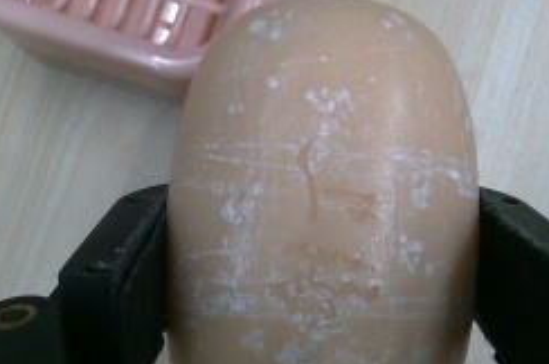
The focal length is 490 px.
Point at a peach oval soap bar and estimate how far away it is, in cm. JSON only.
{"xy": [322, 205], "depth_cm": 7.2}
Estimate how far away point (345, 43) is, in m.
0.078
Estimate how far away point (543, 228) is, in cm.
7.9
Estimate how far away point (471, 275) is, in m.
0.083
